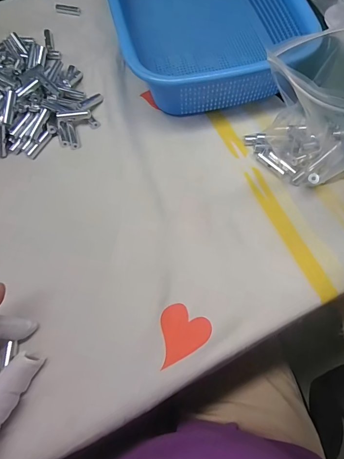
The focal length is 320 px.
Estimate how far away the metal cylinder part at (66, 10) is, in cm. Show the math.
Edge pixels: (55, 8), (81, 12)
True size ~ 3.7 cm
Size in pixels = sqrt((81 - 55)**2 + (12 - 8)**2) = 26 px
Depth = focal length * true size / size in pixels = 320 * 3.7 / 26 = 45.5 cm
